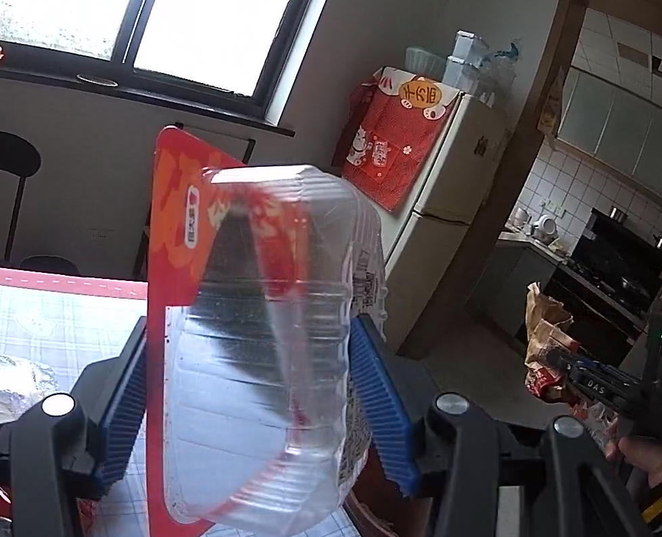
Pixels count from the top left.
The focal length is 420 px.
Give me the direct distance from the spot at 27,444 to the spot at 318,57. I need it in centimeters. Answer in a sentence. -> Measured point to point, the spot at 27,444 and the spot at 318,57 are 181.2 cm apart.
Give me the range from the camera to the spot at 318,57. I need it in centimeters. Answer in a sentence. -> The distance between the camera and the spot at 318,57 comes out to 161.5 cm.
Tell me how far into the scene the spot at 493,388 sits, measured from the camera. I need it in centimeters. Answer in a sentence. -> The distance from the camera to the spot at 493,388 is 251.7 cm.
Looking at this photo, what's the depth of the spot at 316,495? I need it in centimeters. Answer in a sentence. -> The depth at the spot at 316,495 is 11.6 cm.
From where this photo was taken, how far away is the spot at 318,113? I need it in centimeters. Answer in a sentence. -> From the lens, the spot at 318,113 is about 177.1 cm away.
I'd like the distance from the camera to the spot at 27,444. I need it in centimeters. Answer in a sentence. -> The spot at 27,444 sits 5.8 cm from the camera.
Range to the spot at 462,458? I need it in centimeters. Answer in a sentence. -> The distance from the camera to the spot at 462,458 is 7.1 cm.
